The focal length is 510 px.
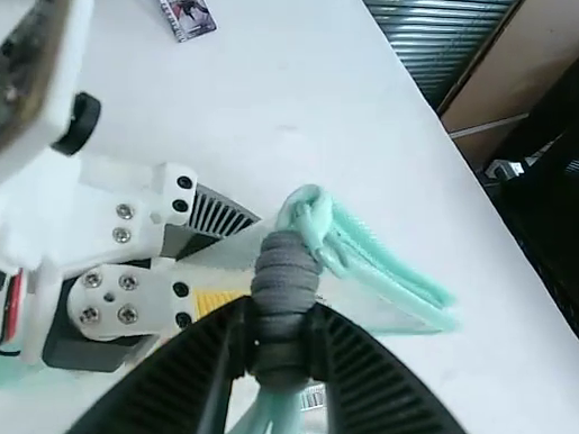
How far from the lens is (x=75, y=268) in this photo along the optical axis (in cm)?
14.5

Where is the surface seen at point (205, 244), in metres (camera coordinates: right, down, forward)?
(-0.033, 0.011, 0.200)

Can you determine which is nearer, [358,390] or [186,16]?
[358,390]

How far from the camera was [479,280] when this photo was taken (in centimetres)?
49.3

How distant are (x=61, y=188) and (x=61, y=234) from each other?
1.3 centimetres

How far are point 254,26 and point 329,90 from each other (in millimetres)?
106

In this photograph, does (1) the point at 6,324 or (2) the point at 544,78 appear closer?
(1) the point at 6,324

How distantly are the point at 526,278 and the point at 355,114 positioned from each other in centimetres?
24.7

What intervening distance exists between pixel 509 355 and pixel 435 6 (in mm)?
854

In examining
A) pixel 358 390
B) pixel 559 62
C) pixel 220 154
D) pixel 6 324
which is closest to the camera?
pixel 358 390

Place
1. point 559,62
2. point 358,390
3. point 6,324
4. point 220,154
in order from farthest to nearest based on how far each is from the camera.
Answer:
point 559,62 → point 220,154 → point 6,324 → point 358,390

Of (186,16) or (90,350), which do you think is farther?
(186,16)

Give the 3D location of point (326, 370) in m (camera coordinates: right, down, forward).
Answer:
(0.008, 0.034, 0.111)

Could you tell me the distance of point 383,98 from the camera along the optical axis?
22.75 inches

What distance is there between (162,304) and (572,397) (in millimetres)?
453

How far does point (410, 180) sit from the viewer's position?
0.53m

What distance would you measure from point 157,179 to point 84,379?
19.6 centimetres

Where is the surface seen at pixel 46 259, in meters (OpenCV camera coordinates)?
(-0.065, 0.011, 0.138)

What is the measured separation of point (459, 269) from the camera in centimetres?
49.0

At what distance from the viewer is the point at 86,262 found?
0.483ft

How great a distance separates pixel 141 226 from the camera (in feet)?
0.54

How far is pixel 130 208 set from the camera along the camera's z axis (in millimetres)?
165

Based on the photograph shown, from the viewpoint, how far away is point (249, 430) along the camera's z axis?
12.9 cm
